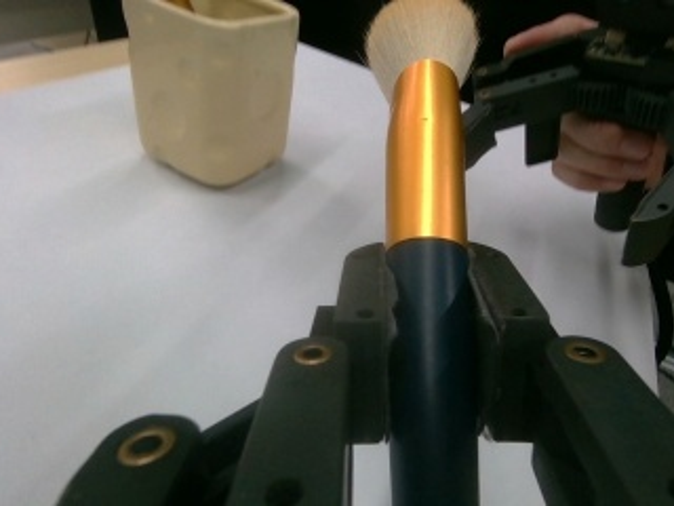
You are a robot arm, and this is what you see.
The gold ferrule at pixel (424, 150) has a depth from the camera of 9.0 cm.
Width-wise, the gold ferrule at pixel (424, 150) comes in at 1.6 cm.
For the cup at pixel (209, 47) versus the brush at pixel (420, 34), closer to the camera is the brush.
